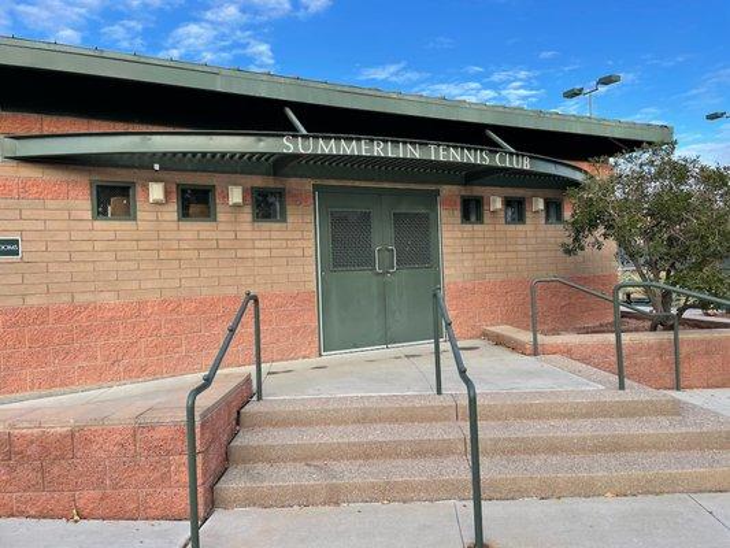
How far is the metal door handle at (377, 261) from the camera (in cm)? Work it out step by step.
Edge pixels: (378, 246), (379, 273)
Actual size ≈ 36.4 cm
Size in pixels = sqrt((379 - 378)^2 + (273 - 246)^2) = 27 px
Focal length ≈ 610 px
Distance from the camera = focal length * actual size / size in pixels = 610 * 36.4 / 27 = 822.4 cm
